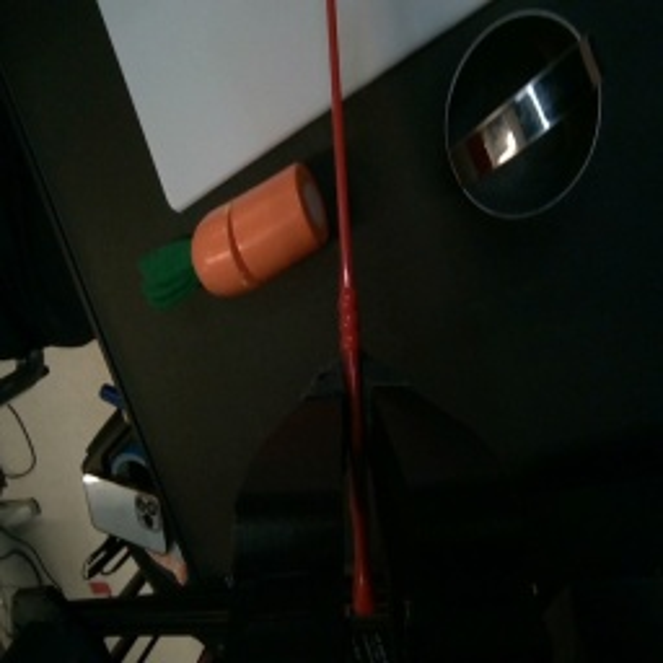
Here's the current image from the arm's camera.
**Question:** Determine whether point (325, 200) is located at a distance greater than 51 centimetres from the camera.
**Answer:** No

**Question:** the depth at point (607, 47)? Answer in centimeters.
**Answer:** 16.0 centimetres

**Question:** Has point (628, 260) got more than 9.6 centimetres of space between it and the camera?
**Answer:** Yes

